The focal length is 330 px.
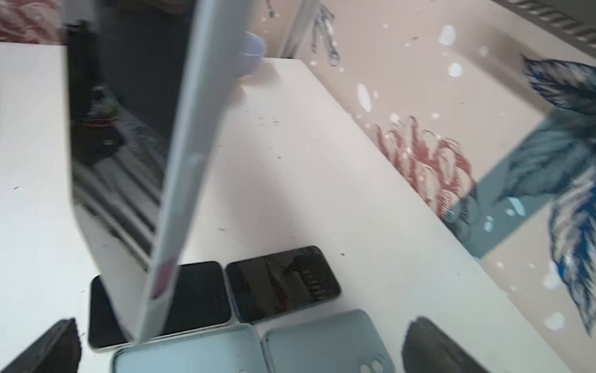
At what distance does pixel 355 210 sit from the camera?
0.59 m

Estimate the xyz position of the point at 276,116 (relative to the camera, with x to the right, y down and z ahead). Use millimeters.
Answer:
(-48, -136, 679)

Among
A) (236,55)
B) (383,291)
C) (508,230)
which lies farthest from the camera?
(508,230)

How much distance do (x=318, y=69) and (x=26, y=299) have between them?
2.497 feet

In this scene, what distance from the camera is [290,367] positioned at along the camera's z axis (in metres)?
0.39

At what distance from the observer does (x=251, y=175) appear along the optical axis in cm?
54.2

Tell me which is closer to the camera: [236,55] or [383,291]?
[236,55]

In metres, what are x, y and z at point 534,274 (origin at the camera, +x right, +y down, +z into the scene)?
(0.356, 0.121, 0.603)

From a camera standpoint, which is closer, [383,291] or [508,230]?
[383,291]

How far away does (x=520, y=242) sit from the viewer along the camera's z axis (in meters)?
0.61

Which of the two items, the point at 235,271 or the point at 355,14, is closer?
the point at 235,271

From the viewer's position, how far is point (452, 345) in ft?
0.30

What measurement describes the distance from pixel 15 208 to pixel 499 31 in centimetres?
73.8

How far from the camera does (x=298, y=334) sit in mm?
412

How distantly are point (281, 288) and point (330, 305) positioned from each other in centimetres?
6.9

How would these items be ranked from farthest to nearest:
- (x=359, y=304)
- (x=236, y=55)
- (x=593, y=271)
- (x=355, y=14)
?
(x=355, y=14)
(x=593, y=271)
(x=359, y=304)
(x=236, y=55)

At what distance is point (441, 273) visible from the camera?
586 millimetres

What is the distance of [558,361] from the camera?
57.0 centimetres

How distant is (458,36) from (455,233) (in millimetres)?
332

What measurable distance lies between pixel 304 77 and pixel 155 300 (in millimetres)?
803

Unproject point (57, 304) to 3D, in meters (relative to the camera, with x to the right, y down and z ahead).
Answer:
(-0.240, 0.111, 0.315)

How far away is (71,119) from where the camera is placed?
0.10m

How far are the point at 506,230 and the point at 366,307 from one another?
0.30 m
